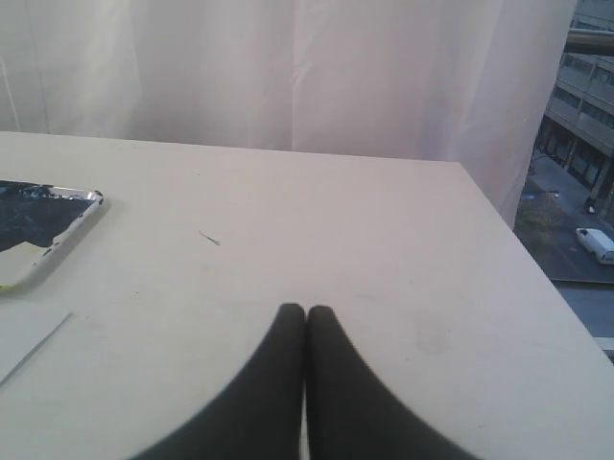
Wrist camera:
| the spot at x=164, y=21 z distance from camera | 675 millimeters. |
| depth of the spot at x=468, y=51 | 685 millimeters. |
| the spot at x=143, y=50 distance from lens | 697 millimeters. |
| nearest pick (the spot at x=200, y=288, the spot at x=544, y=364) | The spot at x=544, y=364. |
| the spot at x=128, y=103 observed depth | 742 millimeters. |
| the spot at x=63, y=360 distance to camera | 358 millimeters. |
